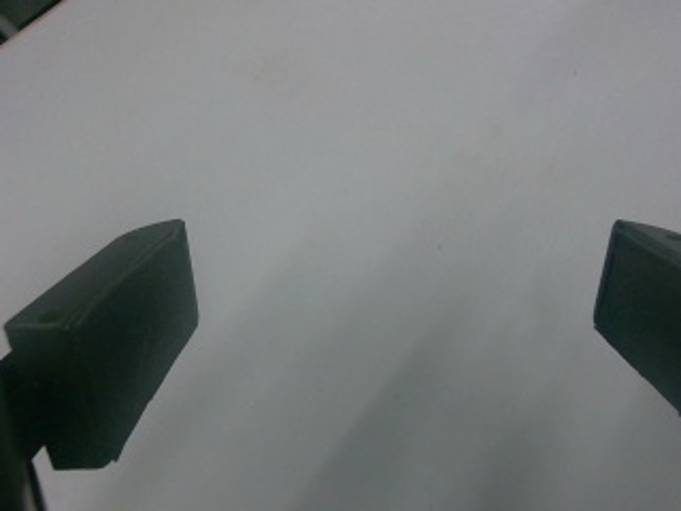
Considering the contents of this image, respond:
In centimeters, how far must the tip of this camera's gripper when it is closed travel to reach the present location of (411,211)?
6.0

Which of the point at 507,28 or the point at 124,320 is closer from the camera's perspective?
the point at 124,320

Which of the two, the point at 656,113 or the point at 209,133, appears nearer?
the point at 656,113

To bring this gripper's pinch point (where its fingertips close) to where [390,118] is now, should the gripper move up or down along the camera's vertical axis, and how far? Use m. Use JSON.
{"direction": "up", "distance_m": 0.052}

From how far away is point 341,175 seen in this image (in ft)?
0.596

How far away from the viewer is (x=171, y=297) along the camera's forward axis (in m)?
0.089

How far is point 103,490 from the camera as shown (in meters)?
0.142

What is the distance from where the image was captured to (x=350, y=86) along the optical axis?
20.8cm

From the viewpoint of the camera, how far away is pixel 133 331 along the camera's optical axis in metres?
0.077

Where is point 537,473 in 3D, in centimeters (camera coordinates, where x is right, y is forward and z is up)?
(4.9, 11.3, -5.5)

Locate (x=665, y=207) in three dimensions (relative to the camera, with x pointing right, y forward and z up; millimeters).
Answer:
(102, 139, 15)

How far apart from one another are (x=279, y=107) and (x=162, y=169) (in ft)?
0.197

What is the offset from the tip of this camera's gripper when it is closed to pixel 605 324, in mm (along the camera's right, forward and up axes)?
(43, -17, -19)

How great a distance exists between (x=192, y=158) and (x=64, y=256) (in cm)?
6.8

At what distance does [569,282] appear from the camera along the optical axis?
13.5 centimetres

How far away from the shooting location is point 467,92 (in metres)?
0.187

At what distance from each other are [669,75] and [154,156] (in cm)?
21.7

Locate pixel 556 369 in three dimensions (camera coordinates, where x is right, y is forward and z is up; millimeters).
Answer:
(59, 124, -31)

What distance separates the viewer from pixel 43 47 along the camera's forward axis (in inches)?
12.22

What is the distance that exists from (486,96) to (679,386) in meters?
0.139

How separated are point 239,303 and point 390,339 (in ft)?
0.184

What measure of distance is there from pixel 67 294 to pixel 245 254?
0.104 m

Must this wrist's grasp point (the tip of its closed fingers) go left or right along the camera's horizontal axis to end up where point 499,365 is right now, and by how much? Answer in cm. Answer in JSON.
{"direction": "right", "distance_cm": 3.5}

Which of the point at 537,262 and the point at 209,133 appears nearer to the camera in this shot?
the point at 537,262

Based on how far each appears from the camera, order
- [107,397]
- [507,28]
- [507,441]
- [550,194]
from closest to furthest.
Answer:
[107,397] → [507,441] → [550,194] → [507,28]

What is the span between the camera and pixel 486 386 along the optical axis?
127mm

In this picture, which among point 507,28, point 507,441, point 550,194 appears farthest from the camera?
point 507,28
